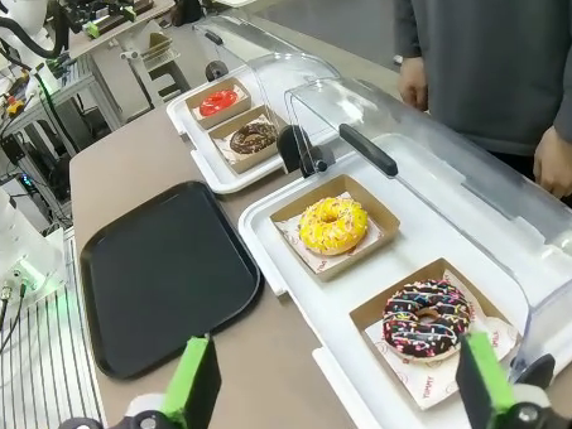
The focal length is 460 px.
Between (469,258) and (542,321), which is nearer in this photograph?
(542,321)

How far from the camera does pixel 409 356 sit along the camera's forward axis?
425mm

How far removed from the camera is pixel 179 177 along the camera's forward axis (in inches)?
33.24

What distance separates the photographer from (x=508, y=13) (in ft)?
1.564

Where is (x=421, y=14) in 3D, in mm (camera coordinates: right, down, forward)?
(201, -304, 623)

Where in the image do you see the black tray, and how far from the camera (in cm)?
(162,273), 67.0 cm

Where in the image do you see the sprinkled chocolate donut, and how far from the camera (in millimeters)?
(428, 319), 442 millimeters

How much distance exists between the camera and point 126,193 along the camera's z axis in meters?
0.863

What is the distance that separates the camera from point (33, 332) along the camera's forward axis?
890 mm

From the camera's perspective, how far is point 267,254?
59.8 cm

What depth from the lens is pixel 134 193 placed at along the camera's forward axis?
855mm

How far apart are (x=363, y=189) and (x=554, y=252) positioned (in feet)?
1.091

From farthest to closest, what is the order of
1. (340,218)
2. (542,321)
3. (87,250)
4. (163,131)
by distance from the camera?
(163,131) → (87,250) → (340,218) → (542,321)

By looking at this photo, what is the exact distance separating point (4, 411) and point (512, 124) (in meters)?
1.058

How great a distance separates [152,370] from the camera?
1.773 feet

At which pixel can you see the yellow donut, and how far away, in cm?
[333, 225], 57.5 cm

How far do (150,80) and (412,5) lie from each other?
1.798 metres

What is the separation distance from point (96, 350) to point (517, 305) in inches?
21.39

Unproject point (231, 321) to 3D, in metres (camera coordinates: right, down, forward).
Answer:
(-0.069, 0.133, 0.558)

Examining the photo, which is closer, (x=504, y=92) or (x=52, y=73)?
(x=504, y=92)
